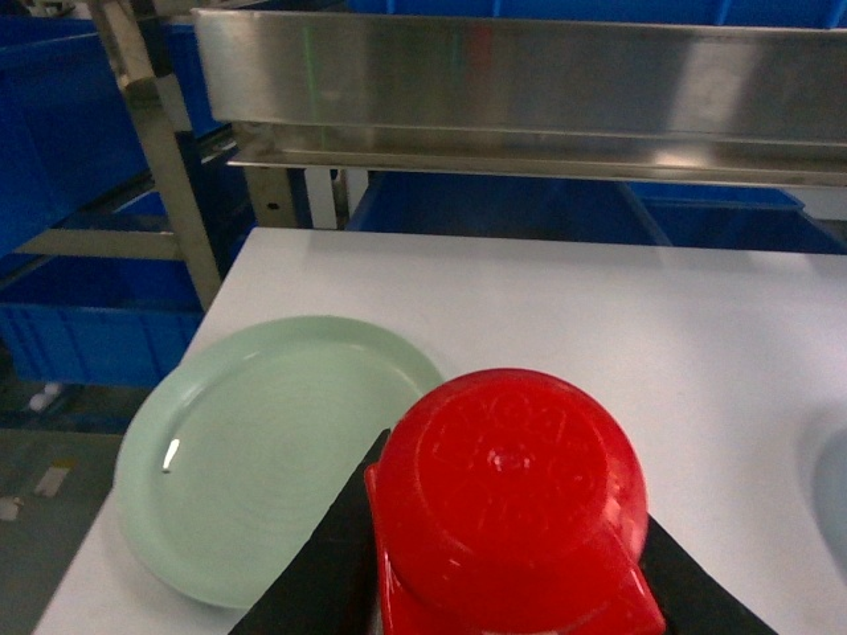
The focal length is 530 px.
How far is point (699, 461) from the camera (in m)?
0.30
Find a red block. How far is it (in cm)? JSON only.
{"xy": [510, 508], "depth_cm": 5.8}
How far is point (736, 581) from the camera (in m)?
0.25
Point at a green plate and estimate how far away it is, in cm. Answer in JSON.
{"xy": [258, 438], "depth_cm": 30.1}
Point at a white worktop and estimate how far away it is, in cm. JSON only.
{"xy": [596, 311], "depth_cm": 39.3}
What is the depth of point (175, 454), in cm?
29.3
